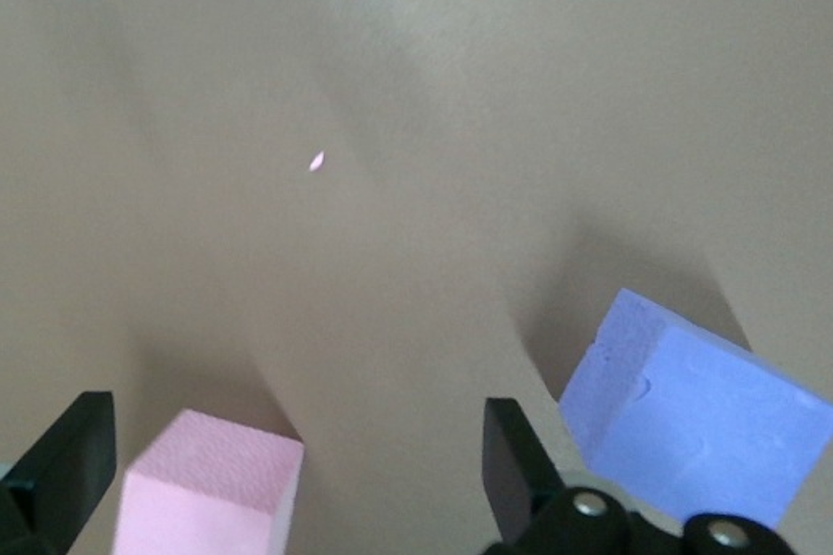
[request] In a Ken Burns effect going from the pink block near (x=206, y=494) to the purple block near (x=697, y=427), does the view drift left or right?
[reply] right
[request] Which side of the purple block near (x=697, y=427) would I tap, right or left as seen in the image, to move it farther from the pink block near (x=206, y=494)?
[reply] left
